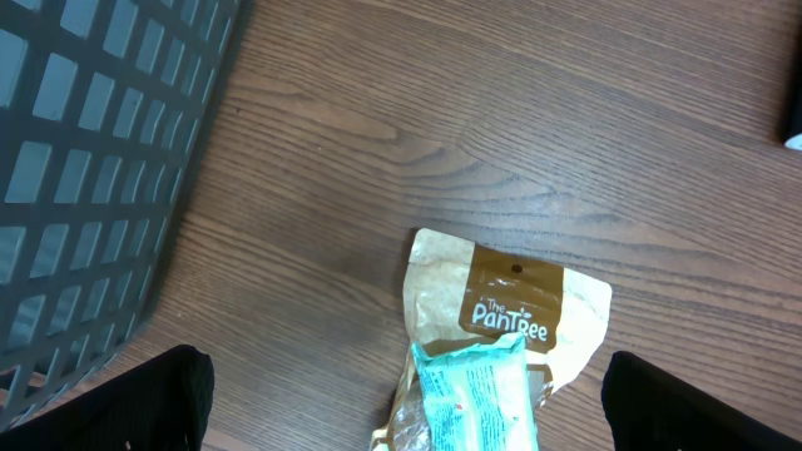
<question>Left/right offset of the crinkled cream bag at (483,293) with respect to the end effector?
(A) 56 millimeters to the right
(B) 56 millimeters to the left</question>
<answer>(A) 56 millimeters to the right</answer>
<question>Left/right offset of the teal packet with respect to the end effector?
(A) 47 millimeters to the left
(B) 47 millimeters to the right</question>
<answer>(B) 47 millimeters to the right</answer>
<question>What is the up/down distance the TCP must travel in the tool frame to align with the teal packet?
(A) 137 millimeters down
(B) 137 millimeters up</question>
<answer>(A) 137 millimeters down</answer>
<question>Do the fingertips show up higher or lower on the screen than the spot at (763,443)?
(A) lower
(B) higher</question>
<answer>(B) higher</answer>
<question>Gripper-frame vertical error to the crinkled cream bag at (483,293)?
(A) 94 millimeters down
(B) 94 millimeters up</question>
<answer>(A) 94 millimeters down</answer>
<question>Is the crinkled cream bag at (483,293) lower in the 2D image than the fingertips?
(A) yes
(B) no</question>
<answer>(B) no</answer>
